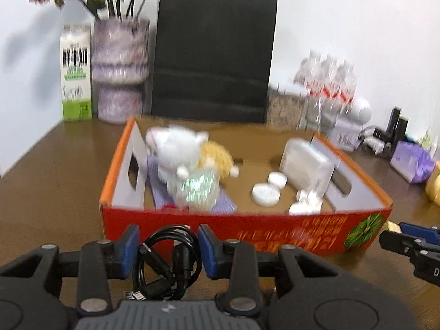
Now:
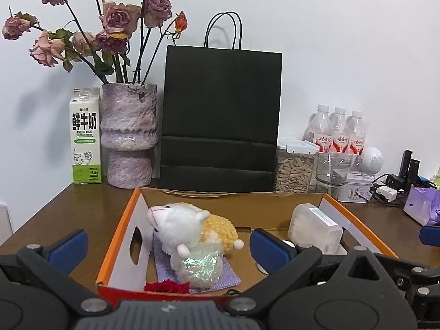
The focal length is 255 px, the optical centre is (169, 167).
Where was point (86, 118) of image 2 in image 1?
[77, 53]
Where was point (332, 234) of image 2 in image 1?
[324, 169]
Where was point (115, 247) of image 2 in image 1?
[116, 169]
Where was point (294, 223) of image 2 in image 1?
[286, 158]
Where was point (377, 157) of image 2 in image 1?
[366, 109]
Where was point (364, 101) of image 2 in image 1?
[357, 54]
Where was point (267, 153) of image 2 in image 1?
[259, 90]
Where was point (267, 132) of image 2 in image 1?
[260, 70]
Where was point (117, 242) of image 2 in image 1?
[117, 165]
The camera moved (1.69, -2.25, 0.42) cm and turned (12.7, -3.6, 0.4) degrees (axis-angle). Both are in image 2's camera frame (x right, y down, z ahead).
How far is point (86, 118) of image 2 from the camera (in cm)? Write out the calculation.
In image 1: (77, 53)
Lens distortion: too large to triangulate
Depth by eye ≈ 57.1 cm
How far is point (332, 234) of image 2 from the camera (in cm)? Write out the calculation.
In image 1: (324, 169)
Lens distortion: too large to triangulate
Depth by eye ≈ 29.1 cm
